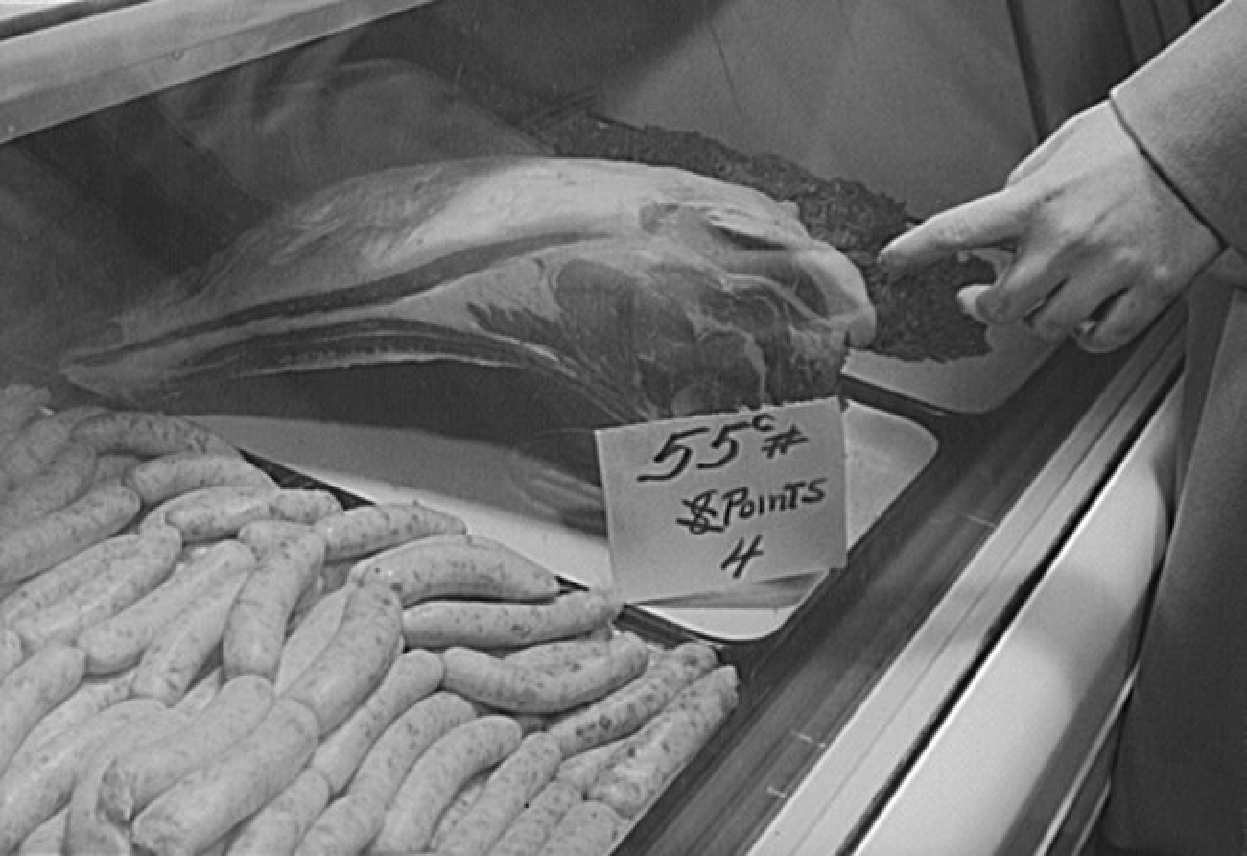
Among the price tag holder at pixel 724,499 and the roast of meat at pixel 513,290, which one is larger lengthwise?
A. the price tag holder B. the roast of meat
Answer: B
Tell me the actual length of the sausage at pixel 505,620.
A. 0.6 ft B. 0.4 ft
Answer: B
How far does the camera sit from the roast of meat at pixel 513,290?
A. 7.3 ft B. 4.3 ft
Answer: B
